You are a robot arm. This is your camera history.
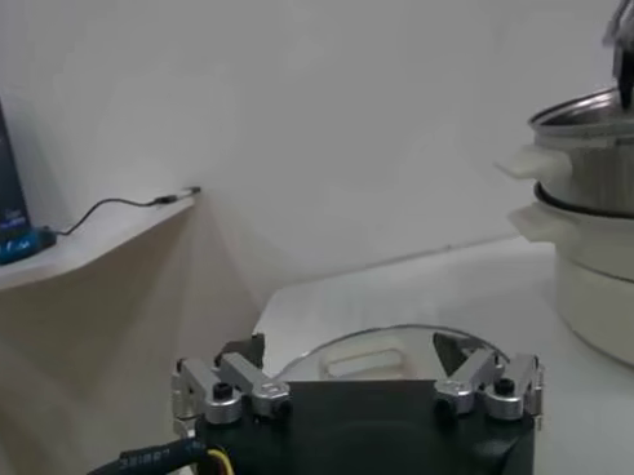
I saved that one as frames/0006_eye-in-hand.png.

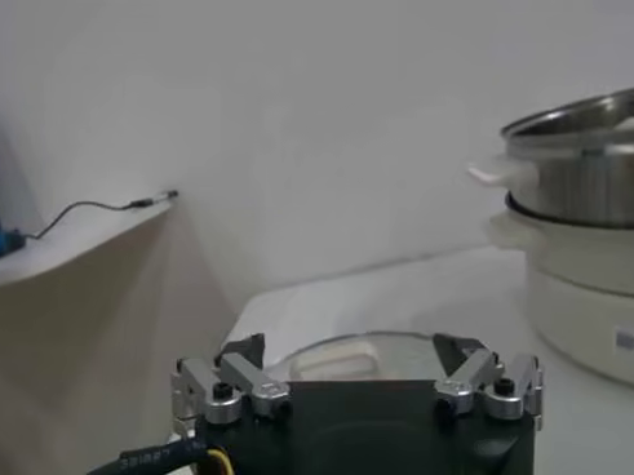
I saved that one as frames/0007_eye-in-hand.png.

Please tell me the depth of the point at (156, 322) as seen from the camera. about 85.6 centimeters
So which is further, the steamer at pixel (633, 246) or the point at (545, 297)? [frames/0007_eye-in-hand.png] the point at (545, 297)
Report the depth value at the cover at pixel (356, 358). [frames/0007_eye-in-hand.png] about 40.4 centimeters
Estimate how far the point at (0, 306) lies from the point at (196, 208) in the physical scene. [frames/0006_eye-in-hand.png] about 51.4 centimeters
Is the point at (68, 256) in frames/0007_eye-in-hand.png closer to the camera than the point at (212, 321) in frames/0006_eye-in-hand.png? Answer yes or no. yes
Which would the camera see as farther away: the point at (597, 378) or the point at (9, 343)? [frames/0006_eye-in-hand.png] the point at (9, 343)
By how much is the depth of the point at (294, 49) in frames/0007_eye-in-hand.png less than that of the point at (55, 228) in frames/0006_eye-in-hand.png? 15.2 centimeters
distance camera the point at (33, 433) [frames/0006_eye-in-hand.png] about 101.7 centimeters
